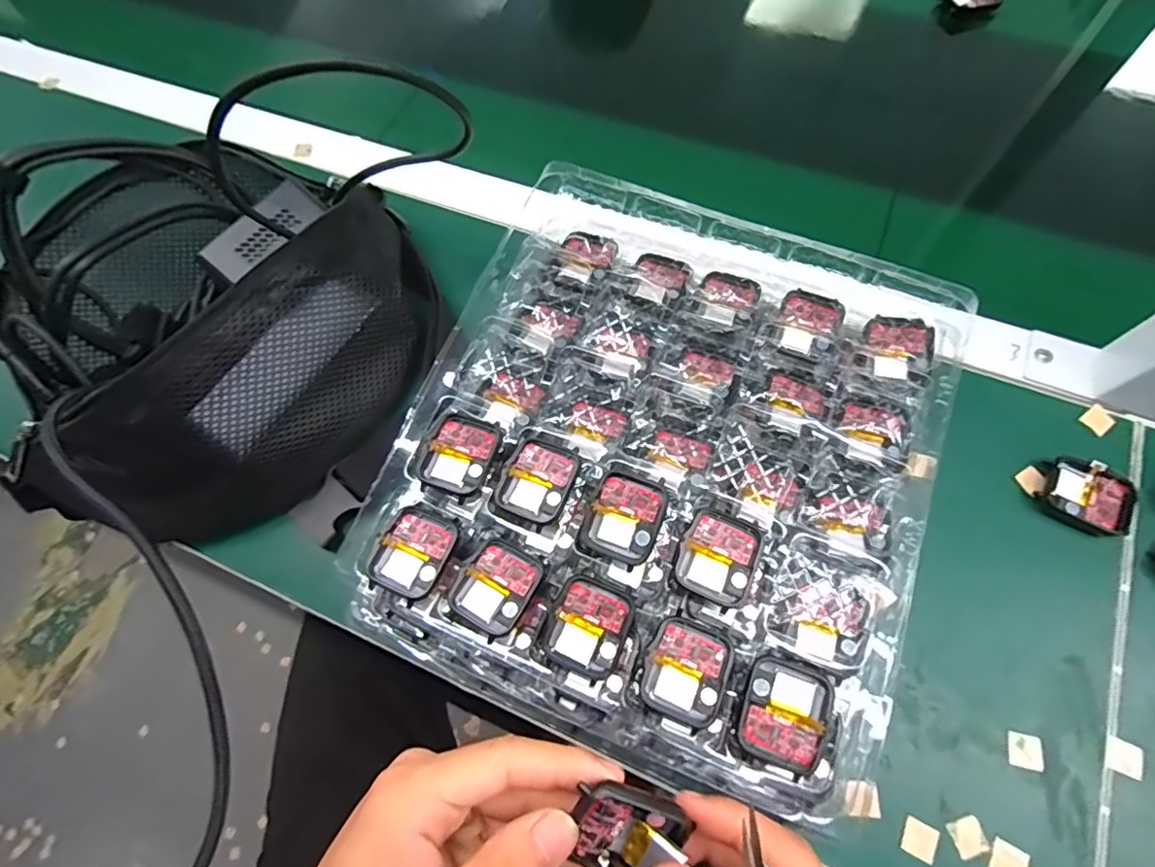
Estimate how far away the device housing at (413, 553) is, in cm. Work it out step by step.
Edges: (431, 514), (392, 591)
Real size ~ 4.5 cm
Size in the image = sqrt((431 - 392)**2 + (591 - 514)**2) = 86 px
Focal length ~ 560 px
Depth = focal length * real size / size in the image = 560 * 4.5 / 86 = 29.3 cm
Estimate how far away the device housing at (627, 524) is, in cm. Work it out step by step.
Edges: (638, 479), (609, 558)
Real size ~ 4.3 cm
Size in the image = sqrt((638 - 609)**2 + (558 - 479)**2) = 84 px
Depth = focal length * real size / size in the image = 560 * 4.3 / 84 = 28.7 cm
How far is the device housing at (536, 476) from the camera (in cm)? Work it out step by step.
Edges: (552, 444), (519, 518)
Real size ~ 4.4 cm
Size in the image = sqrt((552 - 519)**2 + (518 - 444)**2) = 81 px
Depth = focal length * real size / size in the image = 560 * 4.4 / 81 = 30.4 cm
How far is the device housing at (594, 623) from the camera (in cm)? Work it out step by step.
Edges: (605, 588), (570, 669)
Real size ~ 4.3 cm
Size in the image = sqrt((605 - 570)**2 + (669 - 588)**2) = 88 px
Depth = focal length * real size / size in the image = 560 * 4.3 / 88 = 27.4 cm
